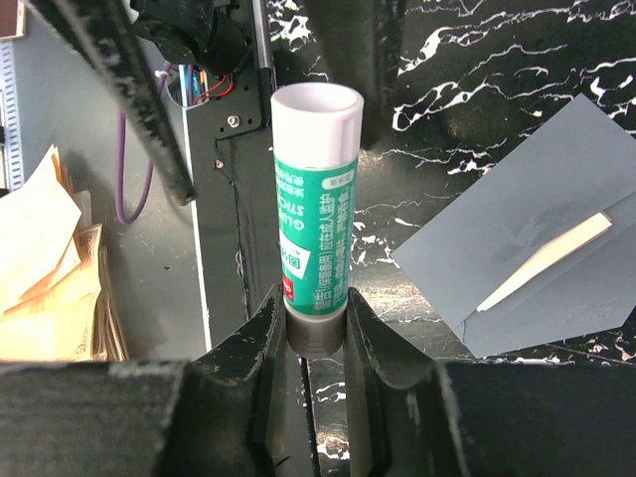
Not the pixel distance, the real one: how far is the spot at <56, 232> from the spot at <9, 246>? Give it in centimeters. 10.9 centimeters.
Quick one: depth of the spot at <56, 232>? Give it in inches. 21.0 inches.
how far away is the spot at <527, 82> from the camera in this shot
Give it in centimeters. 35.0 centimeters.
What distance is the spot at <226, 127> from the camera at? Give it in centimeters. 46.5 centimeters.
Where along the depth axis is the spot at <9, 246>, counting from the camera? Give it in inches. 22.6 inches.
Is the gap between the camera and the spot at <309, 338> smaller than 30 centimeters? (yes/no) Yes.
